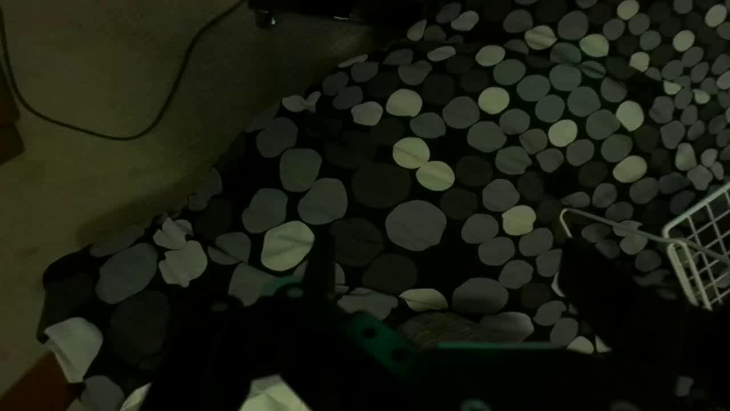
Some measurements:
Question: Let me know the depth of pixel (397, 362). In centimetres, please. A rough figure will do.
Answer: Roughly 8 cm.

Question: Range to pixel (401, 370)? In centimetres, please. A rough figure will do.
Answer: Roughly 8 cm.

